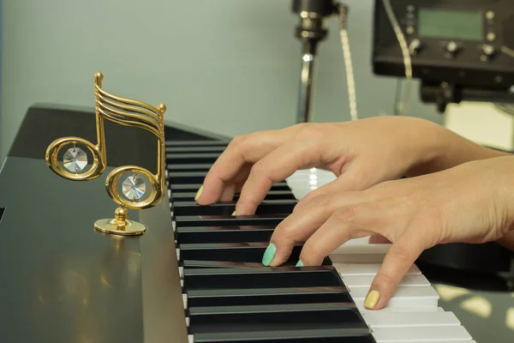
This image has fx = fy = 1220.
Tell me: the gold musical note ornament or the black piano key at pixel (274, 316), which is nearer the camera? Of the two, the gold musical note ornament and the black piano key at pixel (274, 316), the one nearest the camera is the black piano key.
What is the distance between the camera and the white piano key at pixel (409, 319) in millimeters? The white piano key at pixel (409, 319) is at a depth of 642 mm.
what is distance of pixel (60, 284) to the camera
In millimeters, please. The range from the camera to pixel (60, 284) is 640 mm.
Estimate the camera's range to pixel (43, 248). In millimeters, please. From the viewpoint of this photo, pixel (43, 248) is 689 mm away.
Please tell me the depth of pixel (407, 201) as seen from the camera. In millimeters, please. From the viewpoint of this photo, pixel (407, 201) is 712 mm away.
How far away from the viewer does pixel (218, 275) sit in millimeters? From where the picture was taken, pixel (218, 275) is about 661 mm away.
